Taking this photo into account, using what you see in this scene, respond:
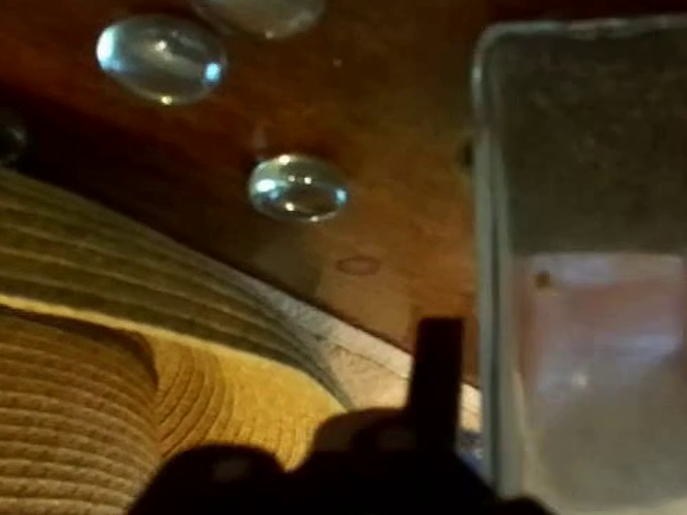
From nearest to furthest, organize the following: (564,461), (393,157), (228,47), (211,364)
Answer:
(564,461) → (228,47) → (393,157) → (211,364)

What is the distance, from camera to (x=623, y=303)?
15.3 cm

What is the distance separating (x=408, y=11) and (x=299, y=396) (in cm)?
9.1

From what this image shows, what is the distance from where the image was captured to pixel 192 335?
0.176 m

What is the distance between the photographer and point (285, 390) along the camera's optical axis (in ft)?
0.739

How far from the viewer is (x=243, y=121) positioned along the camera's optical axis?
0.625ft

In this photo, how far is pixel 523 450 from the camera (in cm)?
15.0

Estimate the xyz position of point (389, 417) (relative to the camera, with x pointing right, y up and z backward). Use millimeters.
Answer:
(6, -20, -128)

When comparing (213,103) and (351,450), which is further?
(213,103)

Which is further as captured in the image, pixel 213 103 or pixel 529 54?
pixel 213 103

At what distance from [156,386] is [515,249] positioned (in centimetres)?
14.4

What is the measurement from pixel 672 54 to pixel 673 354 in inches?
1.88

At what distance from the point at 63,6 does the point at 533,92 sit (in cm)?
7.3

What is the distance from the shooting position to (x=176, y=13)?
0.526 ft

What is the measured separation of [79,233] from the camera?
17.3cm

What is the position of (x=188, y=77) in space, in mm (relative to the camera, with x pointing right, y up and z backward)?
(-25, 30, -174)

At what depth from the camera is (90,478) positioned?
222mm
